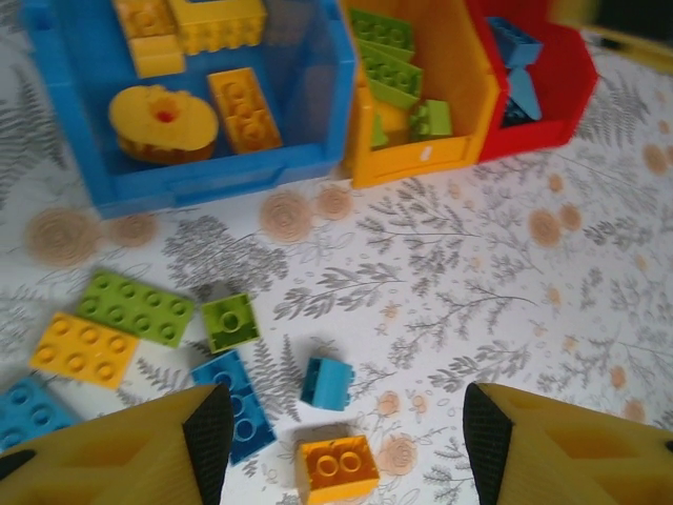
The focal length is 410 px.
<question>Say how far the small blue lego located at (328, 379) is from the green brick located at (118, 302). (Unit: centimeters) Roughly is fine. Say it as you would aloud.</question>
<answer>Fourteen centimetres.</answer>
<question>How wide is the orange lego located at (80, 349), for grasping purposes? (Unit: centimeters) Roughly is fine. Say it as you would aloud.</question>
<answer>Three centimetres.</answer>
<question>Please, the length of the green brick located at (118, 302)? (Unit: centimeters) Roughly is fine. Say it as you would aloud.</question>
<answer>Six centimetres.</answer>
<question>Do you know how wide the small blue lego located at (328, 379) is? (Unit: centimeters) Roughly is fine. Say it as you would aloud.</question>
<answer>Three centimetres.</answer>
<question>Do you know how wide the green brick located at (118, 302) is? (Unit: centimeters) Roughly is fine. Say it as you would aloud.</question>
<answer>Three centimetres.</answer>
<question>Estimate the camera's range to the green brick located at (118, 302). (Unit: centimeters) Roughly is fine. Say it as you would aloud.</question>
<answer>Twenty-five centimetres.</answer>
